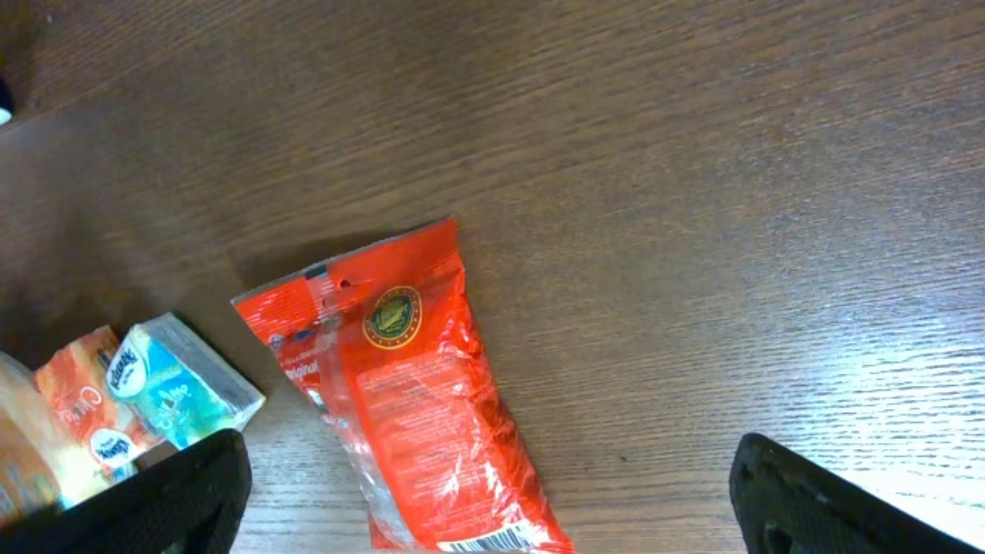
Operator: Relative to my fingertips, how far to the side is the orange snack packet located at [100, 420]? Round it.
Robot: left by 22 cm
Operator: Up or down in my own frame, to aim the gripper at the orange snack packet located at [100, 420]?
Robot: down
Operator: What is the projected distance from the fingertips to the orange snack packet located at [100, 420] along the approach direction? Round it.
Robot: 15 cm
